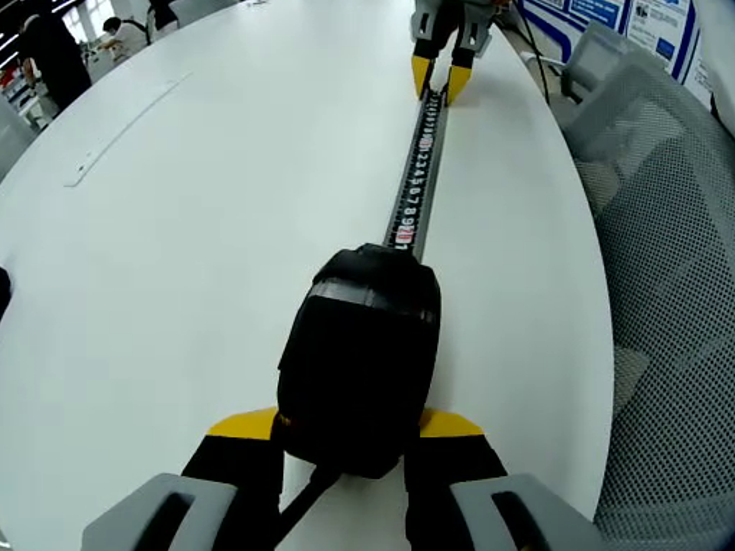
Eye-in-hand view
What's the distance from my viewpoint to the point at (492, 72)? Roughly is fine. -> 36 centimeters.
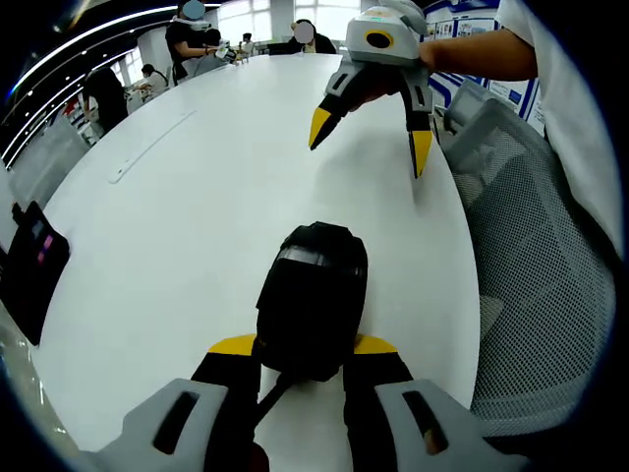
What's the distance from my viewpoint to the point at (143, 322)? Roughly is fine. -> 14 centimeters.
